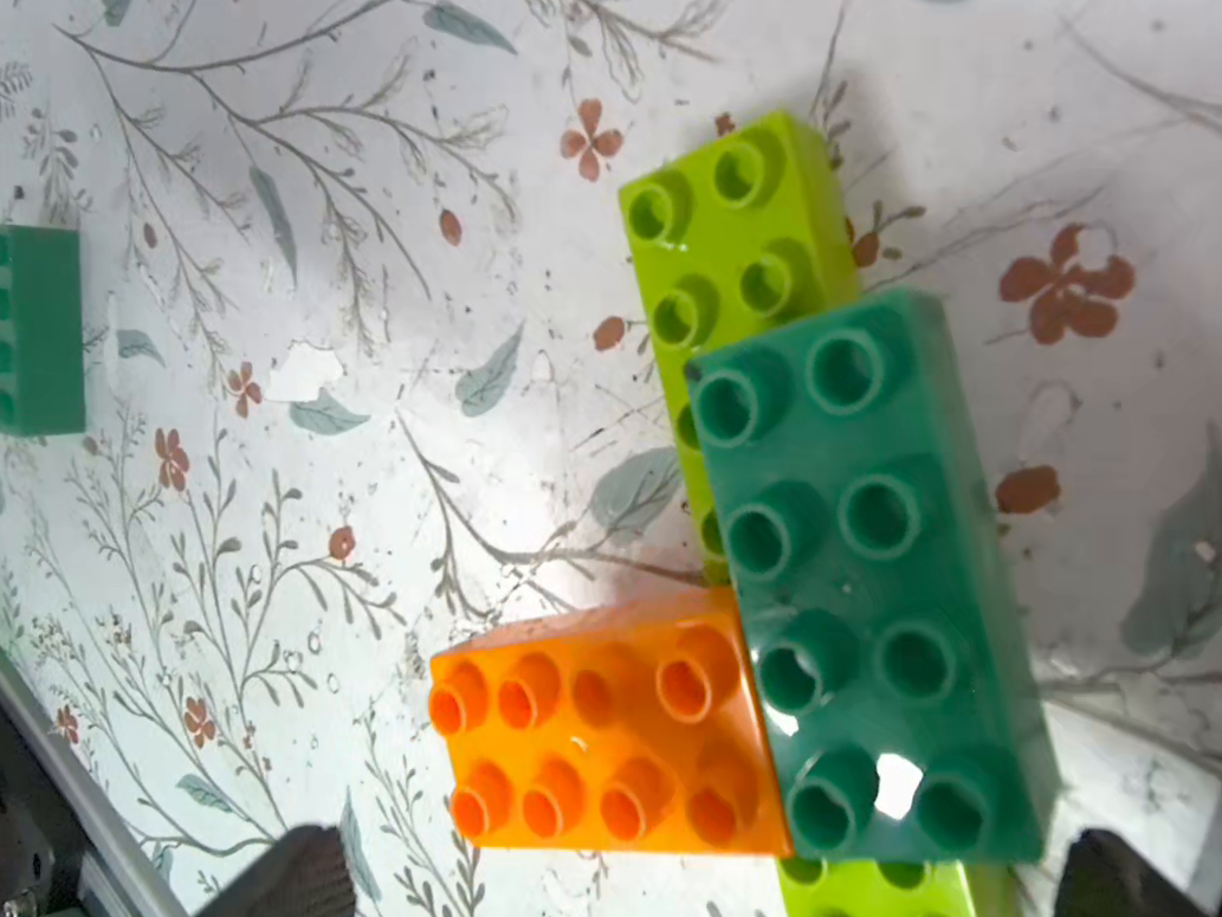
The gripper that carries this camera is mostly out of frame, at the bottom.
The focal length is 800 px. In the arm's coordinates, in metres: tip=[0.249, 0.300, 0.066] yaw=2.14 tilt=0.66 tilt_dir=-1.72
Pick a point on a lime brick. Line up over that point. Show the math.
Lime brick: at (732, 225)
Spot straight below the gripper: (770, 816)
Gap right in the image ≈ -0.014 m
Gap up in the image ≈ 0.079 m
Image right, in the arm's axes = (cos(yaw), sin(yaw)) = (cos(2.14), sin(2.14)) = (-0.539, 0.842)
Image up, in the arm's axes = (-sin(yaw), cos(yaw)) = (-0.842, -0.539)
Move = gap right × image right + gap up × image up = -0.014 × (-0.539, 0.842) + 0.079 × (-0.842, -0.539) = (-0.059, -0.054) m
New position = tip + move = (0.249, 0.300) + (-0.059, -0.054) = (0.190, 0.246) m
Length of the move = √((-0.059)² + (-0.054)²) = 0.080 m
Lined up before moving (within 0.02 m)? 0.080 ≥ 0.02, so no
